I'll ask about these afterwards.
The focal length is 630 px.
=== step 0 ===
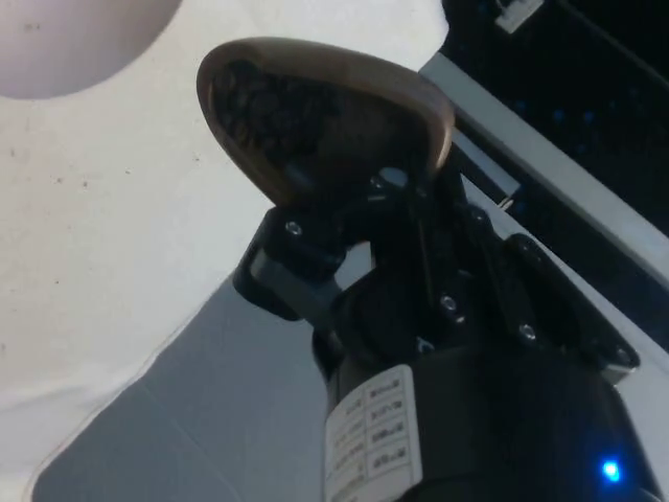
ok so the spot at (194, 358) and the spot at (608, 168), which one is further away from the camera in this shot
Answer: spot at (608, 168)
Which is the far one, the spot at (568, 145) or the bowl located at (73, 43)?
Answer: spot at (568, 145)
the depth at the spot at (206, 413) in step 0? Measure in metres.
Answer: 1.31
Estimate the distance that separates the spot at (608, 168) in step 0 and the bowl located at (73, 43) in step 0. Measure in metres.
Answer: 2.26
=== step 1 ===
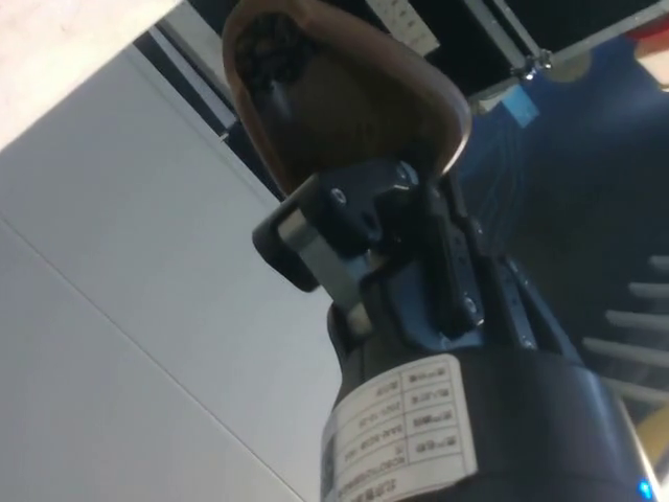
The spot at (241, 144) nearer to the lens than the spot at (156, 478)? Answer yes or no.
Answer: no
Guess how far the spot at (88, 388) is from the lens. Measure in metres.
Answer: 1.11
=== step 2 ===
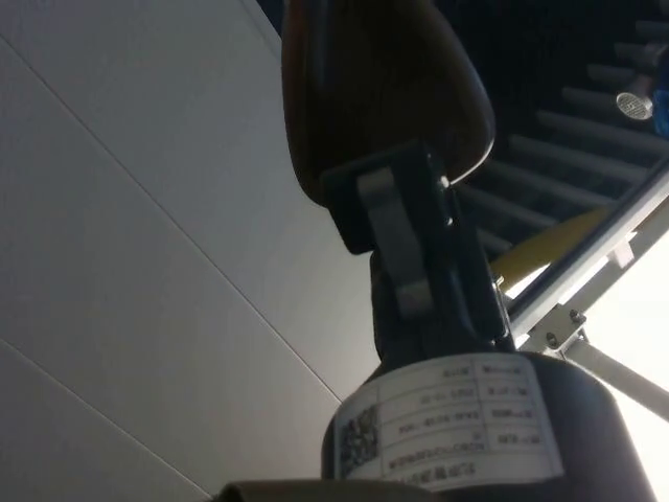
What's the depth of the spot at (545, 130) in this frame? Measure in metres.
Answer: 2.69
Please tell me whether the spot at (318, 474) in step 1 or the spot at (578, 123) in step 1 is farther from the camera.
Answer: spot at (578, 123) in step 1
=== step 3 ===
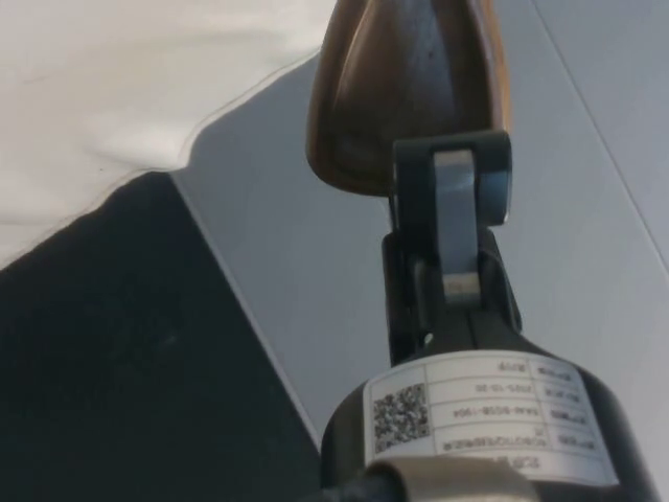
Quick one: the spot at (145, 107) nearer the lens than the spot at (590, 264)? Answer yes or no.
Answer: yes
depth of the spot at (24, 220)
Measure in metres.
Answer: 0.67
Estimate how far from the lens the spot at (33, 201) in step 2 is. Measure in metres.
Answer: 1.06
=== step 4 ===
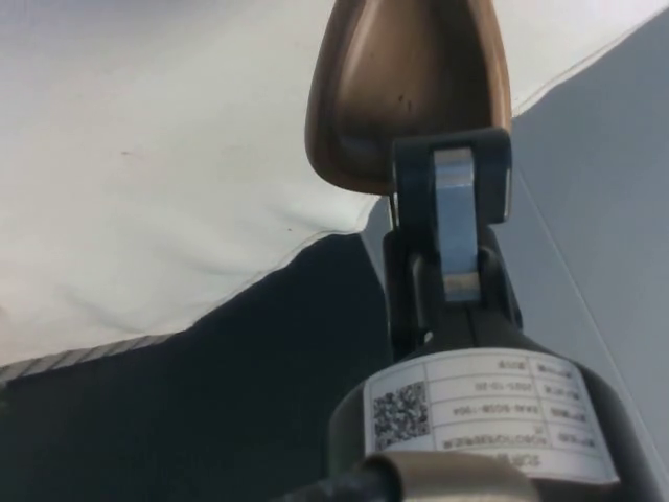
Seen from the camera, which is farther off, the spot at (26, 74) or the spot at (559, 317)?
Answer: spot at (559, 317)
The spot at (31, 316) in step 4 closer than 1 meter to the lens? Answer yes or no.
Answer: yes
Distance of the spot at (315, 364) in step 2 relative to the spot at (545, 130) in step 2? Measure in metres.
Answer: 1.74
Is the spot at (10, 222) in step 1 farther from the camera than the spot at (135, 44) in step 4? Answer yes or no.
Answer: yes
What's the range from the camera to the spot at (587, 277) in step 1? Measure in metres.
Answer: 2.56
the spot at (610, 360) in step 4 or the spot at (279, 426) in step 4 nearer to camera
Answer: spot at (610, 360) in step 4
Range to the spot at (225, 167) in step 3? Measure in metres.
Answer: 1.32
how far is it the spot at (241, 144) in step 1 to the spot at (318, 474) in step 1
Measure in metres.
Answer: 0.72
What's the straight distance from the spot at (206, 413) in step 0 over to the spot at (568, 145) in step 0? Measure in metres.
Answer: 1.68
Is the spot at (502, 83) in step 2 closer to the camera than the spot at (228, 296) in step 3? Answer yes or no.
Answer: no
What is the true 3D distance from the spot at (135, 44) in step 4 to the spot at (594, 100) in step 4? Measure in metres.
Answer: 0.90
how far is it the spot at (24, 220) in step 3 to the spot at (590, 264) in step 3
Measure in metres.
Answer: 0.77
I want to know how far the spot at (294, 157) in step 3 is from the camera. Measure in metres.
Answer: 1.24
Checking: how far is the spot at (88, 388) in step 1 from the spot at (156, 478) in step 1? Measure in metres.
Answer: 0.20
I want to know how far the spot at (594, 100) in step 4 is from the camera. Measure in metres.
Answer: 1.03
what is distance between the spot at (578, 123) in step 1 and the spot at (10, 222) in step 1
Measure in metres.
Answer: 2.12
